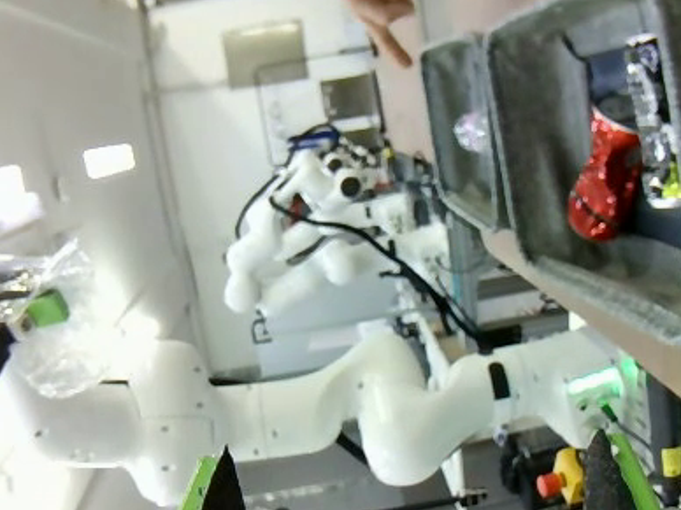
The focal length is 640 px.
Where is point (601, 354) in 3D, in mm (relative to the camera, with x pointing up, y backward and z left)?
(-145, -886, -383)

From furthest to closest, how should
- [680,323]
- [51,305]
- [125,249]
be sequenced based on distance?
[125,249] > [51,305] > [680,323]

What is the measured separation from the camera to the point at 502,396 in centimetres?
87.9

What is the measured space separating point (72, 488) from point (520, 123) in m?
2.827

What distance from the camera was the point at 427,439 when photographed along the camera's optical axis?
2.734 ft

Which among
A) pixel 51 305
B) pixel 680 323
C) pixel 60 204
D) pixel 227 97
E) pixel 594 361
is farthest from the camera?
pixel 227 97

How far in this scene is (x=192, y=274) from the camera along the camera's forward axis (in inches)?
216.00

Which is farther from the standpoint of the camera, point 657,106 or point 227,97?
point 227,97

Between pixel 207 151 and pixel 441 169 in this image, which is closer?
pixel 441 169

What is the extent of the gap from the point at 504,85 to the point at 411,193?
172.7cm

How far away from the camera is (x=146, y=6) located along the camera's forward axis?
17.545 ft

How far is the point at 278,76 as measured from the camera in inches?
211.10

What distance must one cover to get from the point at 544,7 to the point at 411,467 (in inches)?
24.49

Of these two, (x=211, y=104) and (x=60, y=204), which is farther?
(x=211, y=104)

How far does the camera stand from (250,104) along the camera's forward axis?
5.384m

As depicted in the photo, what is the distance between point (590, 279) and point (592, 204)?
6.7cm

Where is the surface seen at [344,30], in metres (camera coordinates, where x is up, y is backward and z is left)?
(1.935, -5.314, -0.022)

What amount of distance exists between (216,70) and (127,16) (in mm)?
926

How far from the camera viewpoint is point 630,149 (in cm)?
43.8

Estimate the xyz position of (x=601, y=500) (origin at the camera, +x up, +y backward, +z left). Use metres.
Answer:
(-0.052, -0.121, -0.055)

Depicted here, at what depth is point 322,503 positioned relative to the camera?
152.96 inches

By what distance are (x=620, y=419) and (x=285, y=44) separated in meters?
5.007

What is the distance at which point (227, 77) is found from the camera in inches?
211.59
